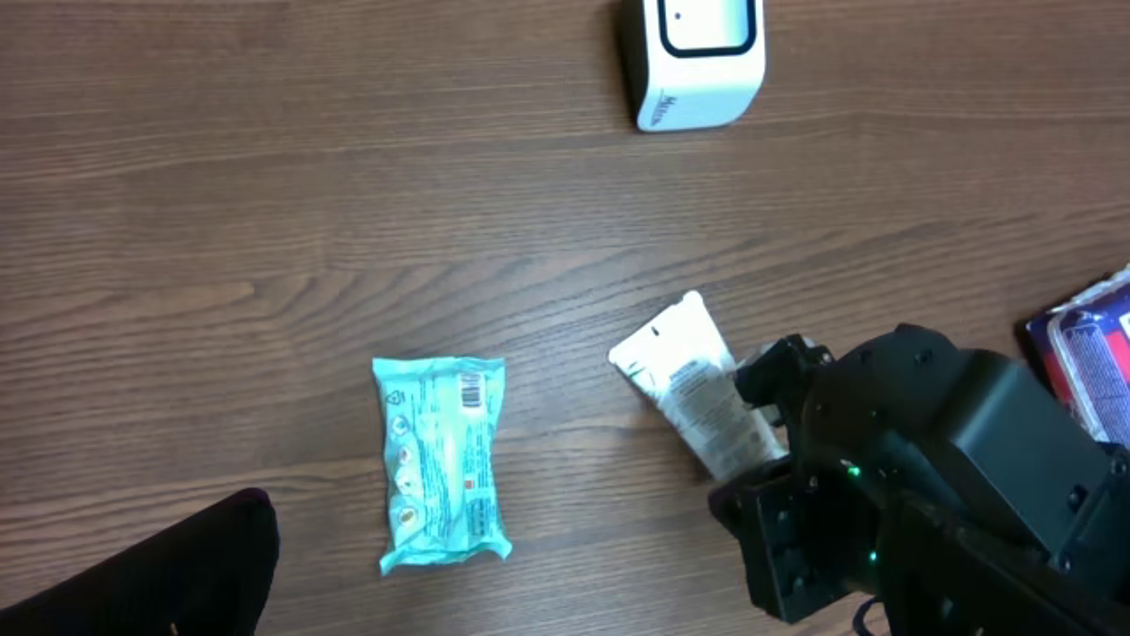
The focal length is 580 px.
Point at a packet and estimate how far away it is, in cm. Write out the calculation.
Pixel: (442, 391)
Opposite edges: (438, 358), (446, 562)
Apparent size = √((446 − 438)² + (562 − 358)²) = 204 px
Real size ≈ 12.6 cm
Distance from the camera = focal length × real size ÷ apparent size = 580 × 12.6 ÷ 204 = 35.8 cm
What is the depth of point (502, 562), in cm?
37.2
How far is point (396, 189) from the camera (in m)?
0.405
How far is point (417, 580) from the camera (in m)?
0.361
